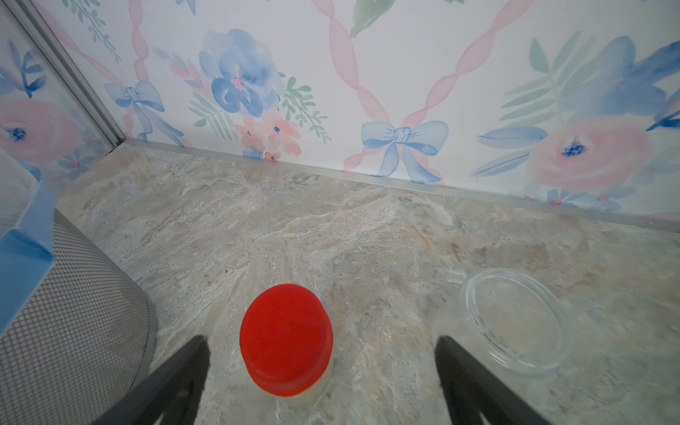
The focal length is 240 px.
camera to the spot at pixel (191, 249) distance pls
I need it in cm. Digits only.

38.0

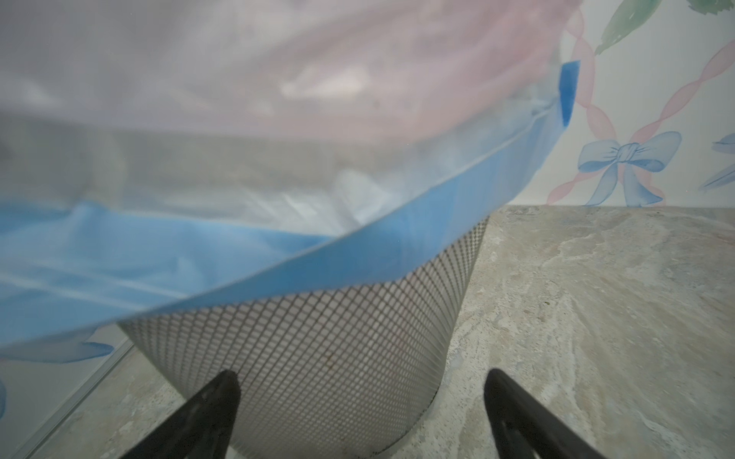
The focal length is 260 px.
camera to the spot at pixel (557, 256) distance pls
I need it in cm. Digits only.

33.3

